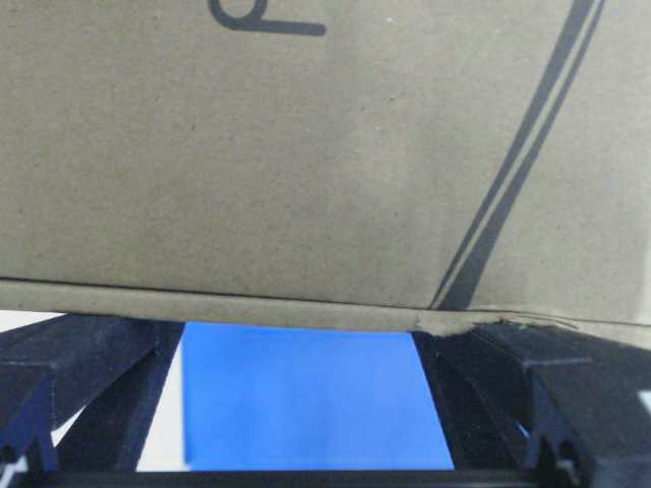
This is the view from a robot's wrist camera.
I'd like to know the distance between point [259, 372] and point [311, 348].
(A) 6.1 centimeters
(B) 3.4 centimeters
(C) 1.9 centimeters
(B) 3.4 centimeters
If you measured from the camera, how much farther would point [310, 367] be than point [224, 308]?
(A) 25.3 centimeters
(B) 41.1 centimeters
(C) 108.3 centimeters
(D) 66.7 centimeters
(A) 25.3 centimeters
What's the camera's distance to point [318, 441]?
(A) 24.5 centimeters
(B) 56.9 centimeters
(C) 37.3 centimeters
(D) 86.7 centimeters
(C) 37.3 centimeters
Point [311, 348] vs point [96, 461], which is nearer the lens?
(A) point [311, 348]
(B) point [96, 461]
(B) point [96, 461]
